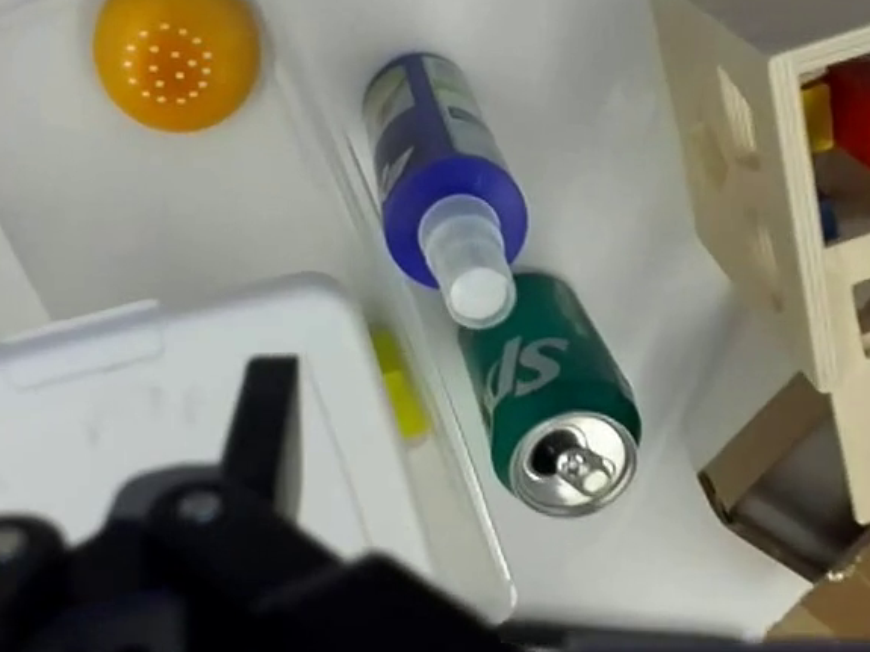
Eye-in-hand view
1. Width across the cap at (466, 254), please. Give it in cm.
Approximately 2.4 centimetres.
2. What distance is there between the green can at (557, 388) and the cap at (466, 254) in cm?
roughly 13.0 centimetres
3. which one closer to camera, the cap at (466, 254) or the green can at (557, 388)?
the cap
